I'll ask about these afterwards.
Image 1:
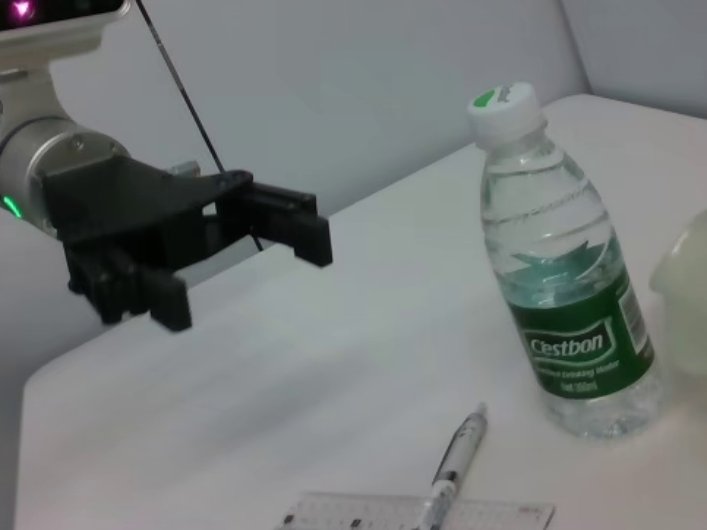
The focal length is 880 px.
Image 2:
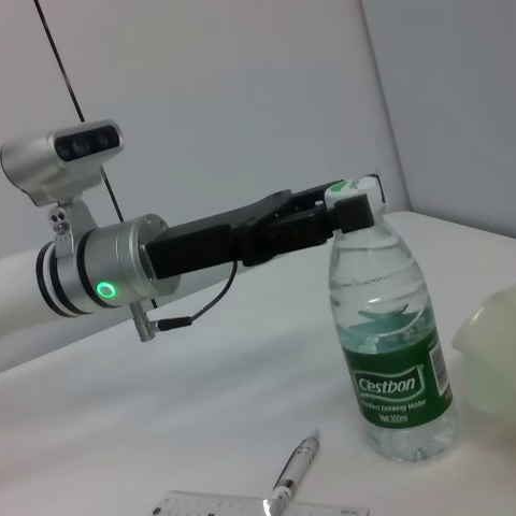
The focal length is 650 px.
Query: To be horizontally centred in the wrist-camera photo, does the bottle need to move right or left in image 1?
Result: left
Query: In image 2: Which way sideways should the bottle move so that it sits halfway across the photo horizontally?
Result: left
